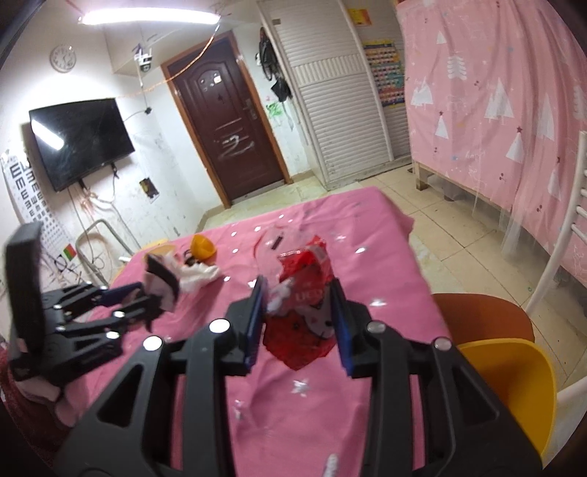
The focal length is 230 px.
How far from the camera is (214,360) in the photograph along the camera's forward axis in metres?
0.060

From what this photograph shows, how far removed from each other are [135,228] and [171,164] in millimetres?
1180

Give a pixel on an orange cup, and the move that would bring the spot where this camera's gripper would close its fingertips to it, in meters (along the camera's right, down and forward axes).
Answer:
[204, 248], offset (-0.147, -0.011, 0.205)

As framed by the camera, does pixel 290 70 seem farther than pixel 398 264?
Yes

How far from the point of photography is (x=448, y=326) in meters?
0.415

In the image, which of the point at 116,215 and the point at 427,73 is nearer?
the point at 427,73

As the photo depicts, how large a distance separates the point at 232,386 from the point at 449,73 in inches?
62.22

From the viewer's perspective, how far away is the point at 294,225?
0.332 metres

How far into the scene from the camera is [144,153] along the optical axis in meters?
1.732

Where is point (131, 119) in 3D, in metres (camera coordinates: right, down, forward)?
(-1.602, -1.085, 1.552)

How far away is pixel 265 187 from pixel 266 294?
9.087 ft

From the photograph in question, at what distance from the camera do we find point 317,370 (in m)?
0.146

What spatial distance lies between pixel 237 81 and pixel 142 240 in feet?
6.498

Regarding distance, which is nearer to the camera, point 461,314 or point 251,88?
point 461,314

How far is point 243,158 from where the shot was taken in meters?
2.582

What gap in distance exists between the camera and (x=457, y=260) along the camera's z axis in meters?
1.003

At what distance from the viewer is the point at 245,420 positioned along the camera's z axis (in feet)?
0.399

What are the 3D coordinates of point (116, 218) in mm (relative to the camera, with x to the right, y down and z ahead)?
(-1255, -95, 1203)

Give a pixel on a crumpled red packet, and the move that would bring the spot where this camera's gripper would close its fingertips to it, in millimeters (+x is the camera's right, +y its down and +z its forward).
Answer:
(305,290), offset (3, -10, -28)

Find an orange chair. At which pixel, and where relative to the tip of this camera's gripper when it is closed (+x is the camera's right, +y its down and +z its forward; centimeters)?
[481, 312], offset (45.2, 16.2, 26.3)

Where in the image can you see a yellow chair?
(514, 374)
